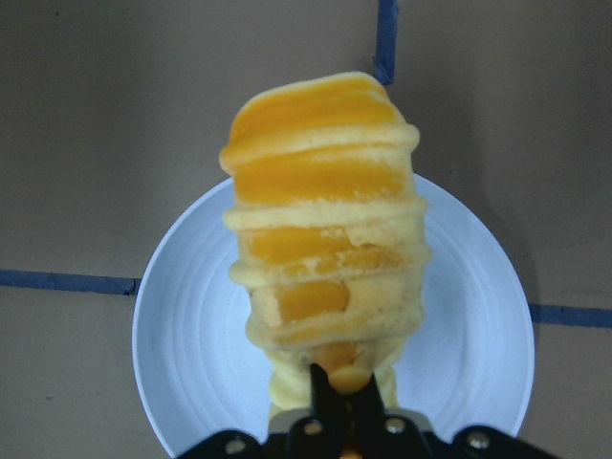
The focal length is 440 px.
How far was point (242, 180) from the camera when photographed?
0.138 meters

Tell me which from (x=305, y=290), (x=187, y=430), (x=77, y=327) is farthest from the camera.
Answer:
(x=77, y=327)

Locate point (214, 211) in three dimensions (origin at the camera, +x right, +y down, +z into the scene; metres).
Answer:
(-0.046, -0.010, 0.220)

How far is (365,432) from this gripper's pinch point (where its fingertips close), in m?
0.046

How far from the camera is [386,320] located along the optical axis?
13.3 cm

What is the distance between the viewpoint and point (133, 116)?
0.243 metres

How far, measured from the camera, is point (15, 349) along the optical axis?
26.3 cm

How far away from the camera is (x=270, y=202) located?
0.132m

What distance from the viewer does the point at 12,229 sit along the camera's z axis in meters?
0.258

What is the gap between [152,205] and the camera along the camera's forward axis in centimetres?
24.8

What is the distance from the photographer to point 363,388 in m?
0.137

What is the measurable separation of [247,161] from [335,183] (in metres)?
0.028

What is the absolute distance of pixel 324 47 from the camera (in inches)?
9.00

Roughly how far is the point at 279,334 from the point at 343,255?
3.1 cm

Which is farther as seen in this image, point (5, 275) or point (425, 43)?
point (5, 275)

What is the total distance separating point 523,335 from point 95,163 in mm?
242

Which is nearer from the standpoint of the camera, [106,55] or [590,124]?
[590,124]

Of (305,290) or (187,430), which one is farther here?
(187,430)

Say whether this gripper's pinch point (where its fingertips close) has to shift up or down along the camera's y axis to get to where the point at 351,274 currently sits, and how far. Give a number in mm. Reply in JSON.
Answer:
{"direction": "up", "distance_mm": 45}

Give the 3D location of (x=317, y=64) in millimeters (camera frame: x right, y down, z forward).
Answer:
(6, -86, 230)

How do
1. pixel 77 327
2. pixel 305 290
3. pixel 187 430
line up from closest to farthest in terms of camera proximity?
pixel 305 290, pixel 187 430, pixel 77 327

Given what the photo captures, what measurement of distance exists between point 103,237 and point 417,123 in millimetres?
184

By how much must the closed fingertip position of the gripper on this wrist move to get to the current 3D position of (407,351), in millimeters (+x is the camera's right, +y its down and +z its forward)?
(42, 7, 79)

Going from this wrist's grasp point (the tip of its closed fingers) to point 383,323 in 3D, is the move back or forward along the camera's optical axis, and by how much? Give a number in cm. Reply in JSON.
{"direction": "back", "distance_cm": 2.8}

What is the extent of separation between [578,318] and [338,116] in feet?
0.606

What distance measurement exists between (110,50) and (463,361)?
252 millimetres

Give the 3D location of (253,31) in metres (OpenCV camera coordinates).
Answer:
(-0.028, -0.104, 0.232)
